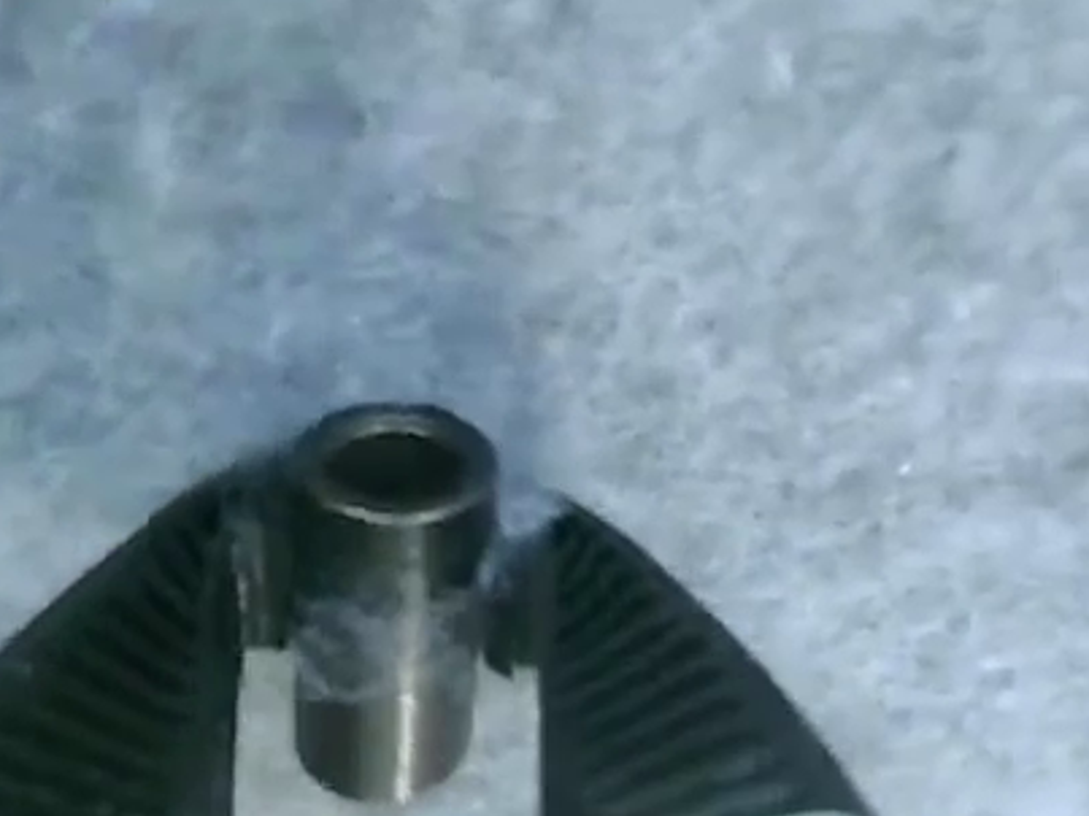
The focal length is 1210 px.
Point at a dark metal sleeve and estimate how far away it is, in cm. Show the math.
Pixel: (390, 633)
Edges: (375, 797), (399, 406)
Size in pixels = sqrt((399 - 375)^2 + (797 - 406)^2) = 392 px
Actual size ≈ 3.7 cm
Depth = focal length * actual size / size in pixels = 1210 * 3.7 / 392 = 11.4 cm
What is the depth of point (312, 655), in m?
0.11
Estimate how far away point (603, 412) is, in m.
0.12
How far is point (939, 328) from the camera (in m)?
0.11
